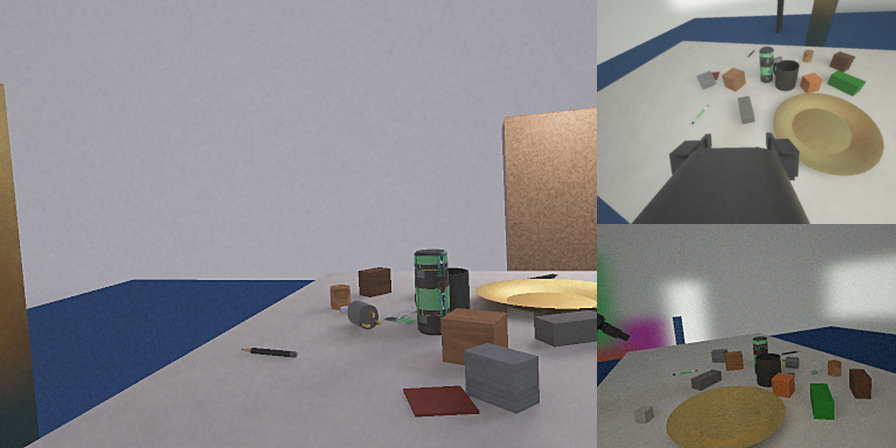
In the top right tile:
camera to the mug near (x=785, y=77) distance pls
Roughly is fine. Approx. 18 inches
Are the camera and the spot at (x=812, y=206) separated by more than 4.3 inches? Yes or no? Yes
Quick one: depth of the spot at (x=885, y=72)? Roughly is fine. Approx. 20 inches
Depth reading at the plate near (x=829, y=133)? Roughly is fine. Approx. 14 inches
Tell me the distance from the viewpoint to the pencil near (x=700, y=114). Roughly is fine. Approx. 18 inches
Estimate the distance from the camera to the spot at (x=645, y=71). Roughly is fine. Approx. 30 inches
Is the gap between the camera and the can near (x=766, y=64) smaller than 10 inches? Yes or no? No
